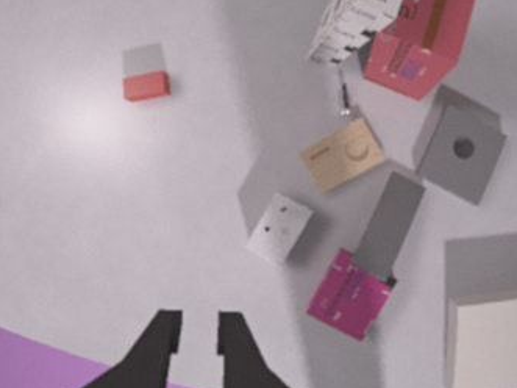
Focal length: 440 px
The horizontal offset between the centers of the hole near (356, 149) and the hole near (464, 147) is 12.1 cm.
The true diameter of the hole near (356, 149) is 2.6 cm.
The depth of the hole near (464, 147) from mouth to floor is 1.1 cm.
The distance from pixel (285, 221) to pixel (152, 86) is 21.8 cm.
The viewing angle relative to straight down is 9 degrees.
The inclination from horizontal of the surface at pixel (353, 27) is 90 degrees.
